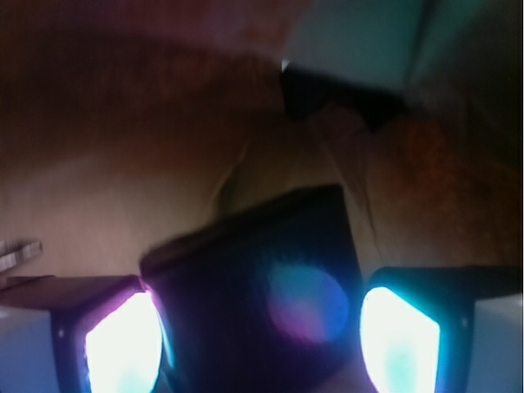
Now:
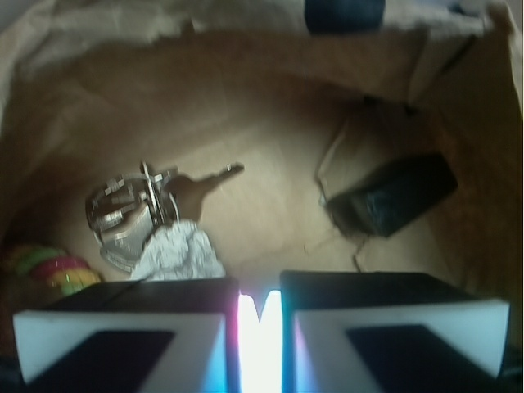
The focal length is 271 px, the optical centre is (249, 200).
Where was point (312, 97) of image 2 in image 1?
[186, 105]
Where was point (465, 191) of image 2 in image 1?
[478, 262]
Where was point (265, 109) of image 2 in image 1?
[88, 129]
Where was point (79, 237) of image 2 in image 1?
out of view
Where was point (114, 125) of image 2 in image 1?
out of view
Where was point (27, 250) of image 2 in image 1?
out of view
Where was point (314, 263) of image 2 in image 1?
out of view
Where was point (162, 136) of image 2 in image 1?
out of view
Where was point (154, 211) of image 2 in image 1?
out of view
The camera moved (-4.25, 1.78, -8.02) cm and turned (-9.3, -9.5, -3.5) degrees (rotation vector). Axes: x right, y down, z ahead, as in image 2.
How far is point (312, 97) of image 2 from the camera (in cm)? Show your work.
In image 1: (186, 105)
Lens distortion: small
With the camera's turn undone = (186, 105) rotated by (9.3, 9.5, 3.5) degrees = (237, 53)
Shift in x = 237 - 312 = -75 px
Pixels from centre = 237 - 249 = -12 px
Depth = (focal length * move right - pixels from centre * move ahead) / shift = (271 * (-4.25) - (-12) * (-8.02)) / (-75) = (-1151.75 - 96.24) / (-75) = -1247.99 / (-75) = 16.6 cm
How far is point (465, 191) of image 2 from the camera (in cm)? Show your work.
In image 1: (478, 262)
Lens distortion: too large to triangulate
Depth: about 14.9 cm
